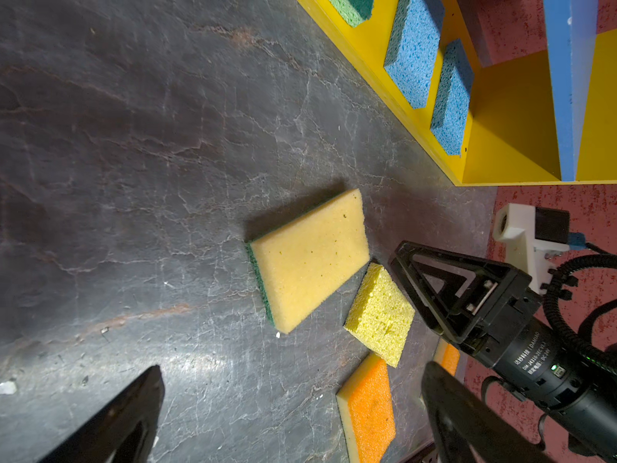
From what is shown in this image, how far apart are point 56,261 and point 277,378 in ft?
0.565

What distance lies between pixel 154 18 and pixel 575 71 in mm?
309

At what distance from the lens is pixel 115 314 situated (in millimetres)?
132

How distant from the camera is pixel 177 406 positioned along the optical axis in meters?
0.159

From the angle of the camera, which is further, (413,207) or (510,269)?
(413,207)

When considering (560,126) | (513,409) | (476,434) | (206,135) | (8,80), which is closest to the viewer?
(476,434)

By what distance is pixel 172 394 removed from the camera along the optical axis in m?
0.157

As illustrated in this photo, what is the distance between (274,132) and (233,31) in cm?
6.4

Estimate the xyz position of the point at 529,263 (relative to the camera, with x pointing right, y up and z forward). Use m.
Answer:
(0.195, -0.026, 0.244)

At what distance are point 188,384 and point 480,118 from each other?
0.544m

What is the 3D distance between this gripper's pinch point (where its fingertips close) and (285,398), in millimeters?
159

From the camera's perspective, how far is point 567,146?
0.297m

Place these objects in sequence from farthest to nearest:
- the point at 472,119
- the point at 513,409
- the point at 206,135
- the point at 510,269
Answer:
the point at 513,409 → the point at 472,119 → the point at 510,269 → the point at 206,135

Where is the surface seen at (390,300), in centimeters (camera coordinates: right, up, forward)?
(9.3, -7.4, 30.6)

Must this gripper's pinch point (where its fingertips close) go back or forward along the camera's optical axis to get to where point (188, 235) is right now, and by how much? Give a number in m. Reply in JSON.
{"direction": "forward", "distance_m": 0.061}

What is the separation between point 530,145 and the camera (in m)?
0.404

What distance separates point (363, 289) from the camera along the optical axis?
11.31 inches

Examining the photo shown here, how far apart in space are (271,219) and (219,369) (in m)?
0.107

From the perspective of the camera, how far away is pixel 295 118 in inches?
8.17

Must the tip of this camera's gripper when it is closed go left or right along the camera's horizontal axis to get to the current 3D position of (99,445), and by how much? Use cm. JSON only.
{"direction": "left", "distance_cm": 4.5}

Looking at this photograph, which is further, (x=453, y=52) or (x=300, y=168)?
(x=453, y=52)

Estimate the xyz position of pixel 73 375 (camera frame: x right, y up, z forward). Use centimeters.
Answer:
(-11.7, -6.7, 12.2)

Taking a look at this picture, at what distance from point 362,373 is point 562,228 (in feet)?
0.745

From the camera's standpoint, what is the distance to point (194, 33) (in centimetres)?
14.7

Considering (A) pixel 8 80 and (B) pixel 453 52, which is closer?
(A) pixel 8 80

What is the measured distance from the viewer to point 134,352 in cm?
14.0

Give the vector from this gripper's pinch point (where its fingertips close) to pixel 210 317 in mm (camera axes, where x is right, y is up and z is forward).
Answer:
(-59, -4, 77)
